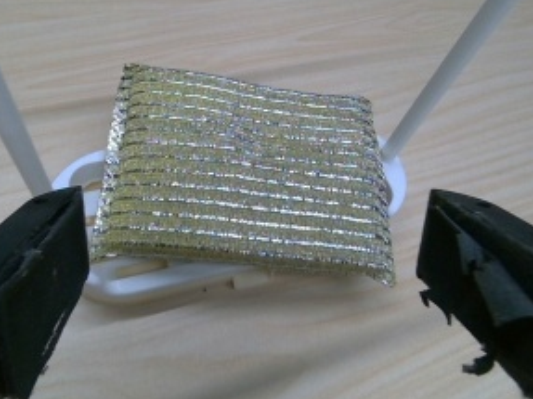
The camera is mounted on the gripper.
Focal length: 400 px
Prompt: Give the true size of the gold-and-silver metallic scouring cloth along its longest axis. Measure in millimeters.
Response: 126 mm.

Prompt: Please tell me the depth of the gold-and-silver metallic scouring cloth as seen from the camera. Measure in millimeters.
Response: 169 mm.

